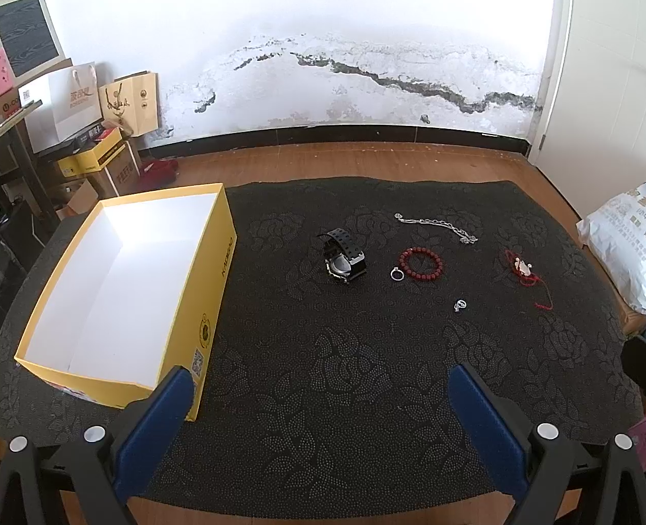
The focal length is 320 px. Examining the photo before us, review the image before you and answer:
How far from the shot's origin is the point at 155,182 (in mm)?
1435

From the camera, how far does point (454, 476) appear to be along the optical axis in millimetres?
253

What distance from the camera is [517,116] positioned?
1.530m

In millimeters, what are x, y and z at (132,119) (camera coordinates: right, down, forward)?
(-974, -753, 1285)

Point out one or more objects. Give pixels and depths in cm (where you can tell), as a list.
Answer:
- box (215, 274): 39.0 cm
- rug (317, 396): 32.7 cm
- red cord (524, 274)
- ring (397, 274)
- chain (437, 225)
- watch (343, 258): 42.5 cm

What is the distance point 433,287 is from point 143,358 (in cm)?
41.1

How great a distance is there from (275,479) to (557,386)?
0.369m

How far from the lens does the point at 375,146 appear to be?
65.37 inches

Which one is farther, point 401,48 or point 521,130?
point 521,130

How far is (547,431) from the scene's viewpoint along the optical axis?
6.1 centimetres

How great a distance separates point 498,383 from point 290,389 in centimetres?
25.4

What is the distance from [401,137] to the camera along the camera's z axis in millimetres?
1669

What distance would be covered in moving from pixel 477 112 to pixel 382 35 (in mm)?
720

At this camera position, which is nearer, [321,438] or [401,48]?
[321,438]

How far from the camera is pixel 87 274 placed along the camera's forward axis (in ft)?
1.303

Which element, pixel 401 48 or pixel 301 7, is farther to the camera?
pixel 401 48

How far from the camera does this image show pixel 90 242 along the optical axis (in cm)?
40.3

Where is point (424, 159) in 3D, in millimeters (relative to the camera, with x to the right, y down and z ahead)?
(547, -555, 1569)
